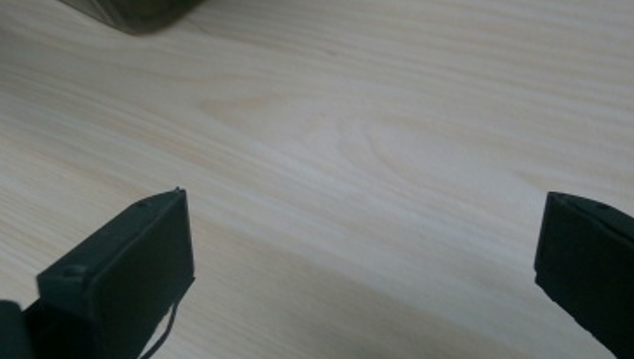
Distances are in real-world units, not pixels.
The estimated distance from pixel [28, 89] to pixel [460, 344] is 26.0 centimetres.
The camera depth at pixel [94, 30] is 24.5 centimetres.
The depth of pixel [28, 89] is 22.3 centimetres.
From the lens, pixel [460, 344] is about 12.8 centimetres away.
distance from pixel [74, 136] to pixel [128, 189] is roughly 5.1 centimetres
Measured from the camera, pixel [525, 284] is 13.5 centimetres away.
